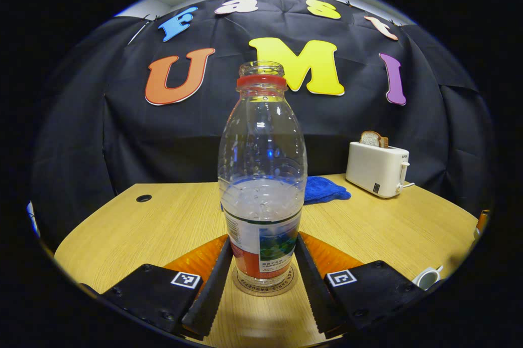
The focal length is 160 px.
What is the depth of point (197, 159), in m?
0.55
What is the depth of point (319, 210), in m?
0.35
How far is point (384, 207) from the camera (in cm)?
32.4
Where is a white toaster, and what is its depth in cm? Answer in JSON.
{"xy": [377, 164], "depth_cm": 37.8}
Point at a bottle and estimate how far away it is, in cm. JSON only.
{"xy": [263, 150], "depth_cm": 8.4}
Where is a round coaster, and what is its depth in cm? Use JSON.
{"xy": [253, 291], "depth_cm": 13.3}
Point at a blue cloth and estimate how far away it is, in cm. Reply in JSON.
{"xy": [323, 190], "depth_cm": 39.1}
